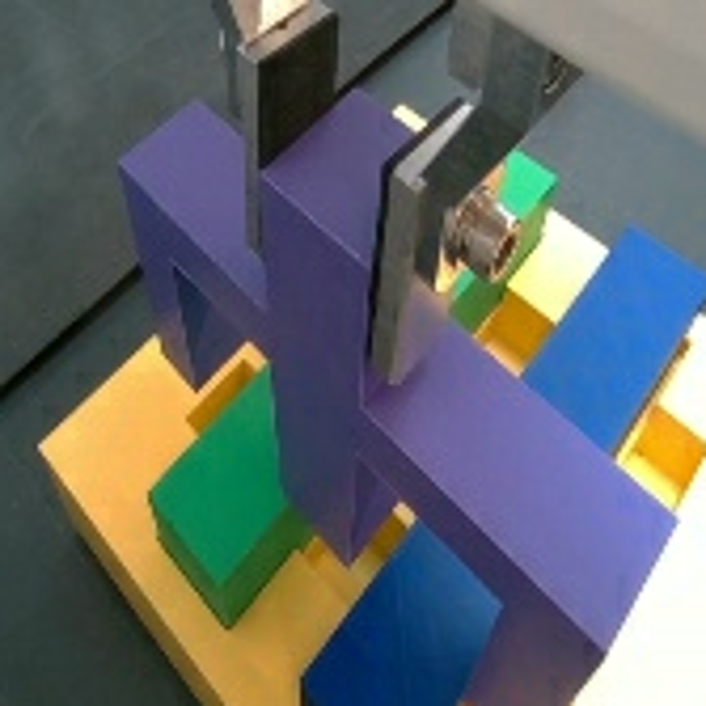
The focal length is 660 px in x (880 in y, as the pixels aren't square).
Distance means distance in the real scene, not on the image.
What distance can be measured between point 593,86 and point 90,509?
396mm

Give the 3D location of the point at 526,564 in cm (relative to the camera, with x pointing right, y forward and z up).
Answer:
(3.6, 13.8, -3.3)

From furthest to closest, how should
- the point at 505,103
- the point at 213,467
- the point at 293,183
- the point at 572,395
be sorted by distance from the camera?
the point at 572,395 → the point at 213,467 → the point at 293,183 → the point at 505,103

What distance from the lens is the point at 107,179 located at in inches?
14.14

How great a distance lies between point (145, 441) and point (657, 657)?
19.4 centimetres

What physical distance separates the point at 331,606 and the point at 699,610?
127mm

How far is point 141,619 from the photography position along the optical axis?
0.875 ft

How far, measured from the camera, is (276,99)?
0.137 metres

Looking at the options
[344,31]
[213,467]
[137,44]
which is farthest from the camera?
[344,31]

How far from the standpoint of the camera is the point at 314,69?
14.2 centimetres

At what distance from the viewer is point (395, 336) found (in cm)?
12.9

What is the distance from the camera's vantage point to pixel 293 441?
0.622 ft

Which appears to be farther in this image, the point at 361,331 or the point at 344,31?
the point at 344,31

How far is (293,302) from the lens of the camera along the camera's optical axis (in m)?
0.153

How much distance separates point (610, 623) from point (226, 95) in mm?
336

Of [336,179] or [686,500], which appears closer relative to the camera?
[336,179]

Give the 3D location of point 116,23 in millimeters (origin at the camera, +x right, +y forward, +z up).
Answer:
(-131, 363, 136)

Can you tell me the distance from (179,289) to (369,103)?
0.083m

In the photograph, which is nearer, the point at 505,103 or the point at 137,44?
the point at 505,103

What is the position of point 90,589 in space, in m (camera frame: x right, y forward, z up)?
(-0.117, 0.282, -0.079)

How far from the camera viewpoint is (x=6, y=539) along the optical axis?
29.2cm

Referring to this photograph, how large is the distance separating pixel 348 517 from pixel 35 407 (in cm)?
21.6

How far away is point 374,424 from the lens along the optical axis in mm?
152
